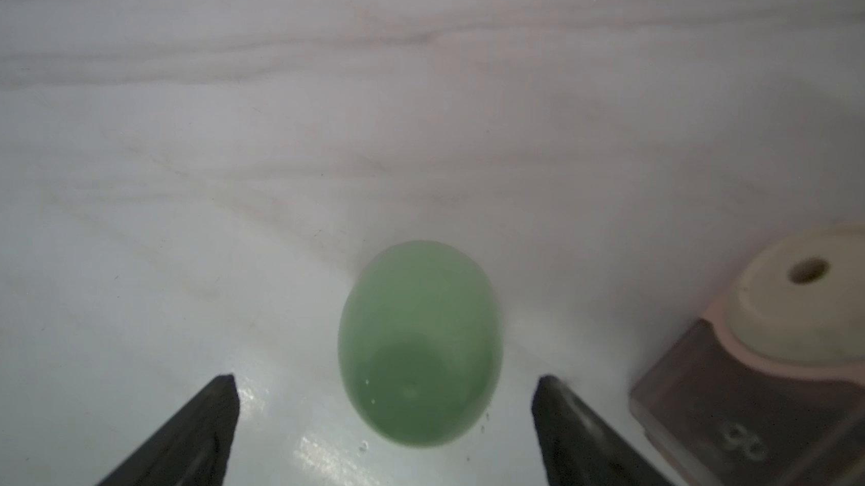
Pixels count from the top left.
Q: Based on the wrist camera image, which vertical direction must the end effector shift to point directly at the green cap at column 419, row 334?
Up.
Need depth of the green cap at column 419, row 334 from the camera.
Close to 0.09 meters.
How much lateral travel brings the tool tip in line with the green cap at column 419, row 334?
Something like 0.01 meters right.
